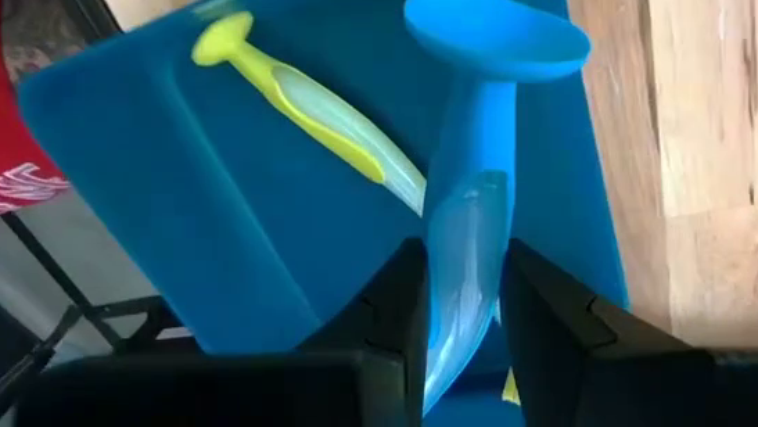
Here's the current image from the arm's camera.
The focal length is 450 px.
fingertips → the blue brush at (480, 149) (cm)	3.2
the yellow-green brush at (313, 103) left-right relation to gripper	left
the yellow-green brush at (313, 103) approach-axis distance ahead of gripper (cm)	9.3
